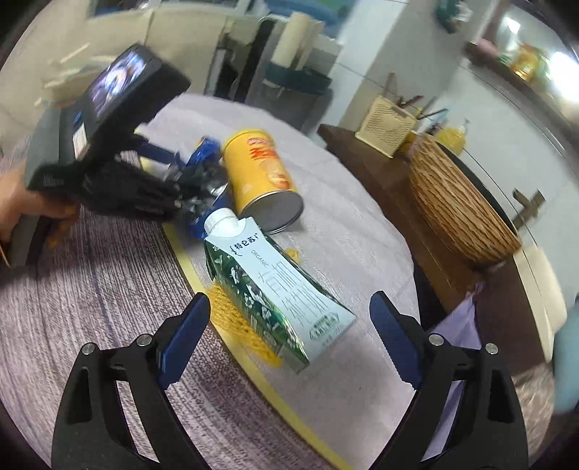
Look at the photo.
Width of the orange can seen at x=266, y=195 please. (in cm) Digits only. 5.8
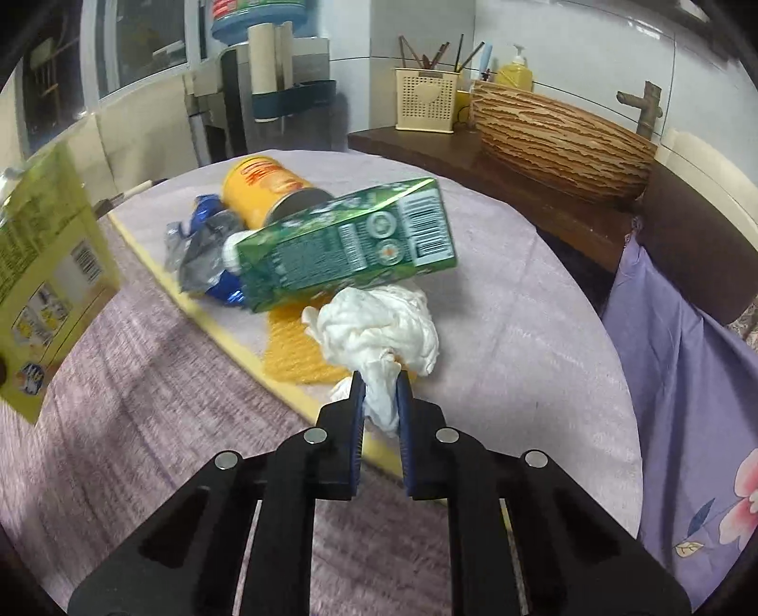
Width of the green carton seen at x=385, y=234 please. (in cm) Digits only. 4.1
